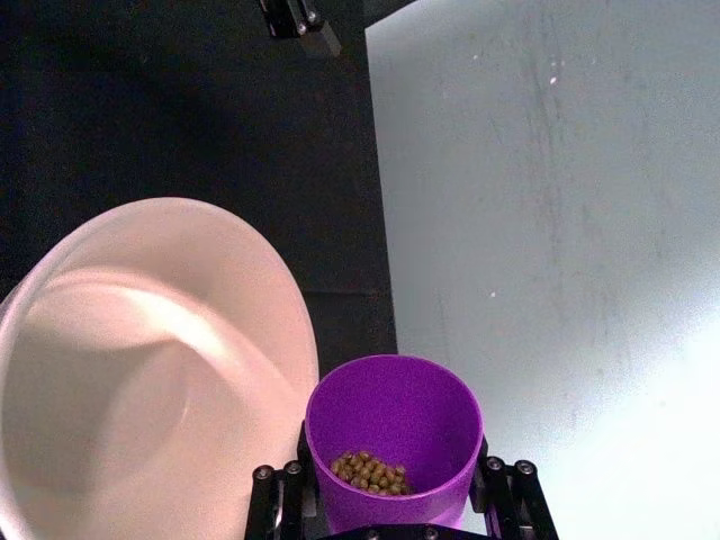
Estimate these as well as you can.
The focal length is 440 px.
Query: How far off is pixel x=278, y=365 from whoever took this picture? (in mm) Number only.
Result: 217
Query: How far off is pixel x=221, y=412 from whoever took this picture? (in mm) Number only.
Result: 218
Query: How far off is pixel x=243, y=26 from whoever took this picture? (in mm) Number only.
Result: 331
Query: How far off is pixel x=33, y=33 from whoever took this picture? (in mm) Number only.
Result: 198
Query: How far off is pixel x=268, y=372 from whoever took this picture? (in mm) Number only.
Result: 218
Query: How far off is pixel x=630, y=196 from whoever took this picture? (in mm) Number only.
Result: 632
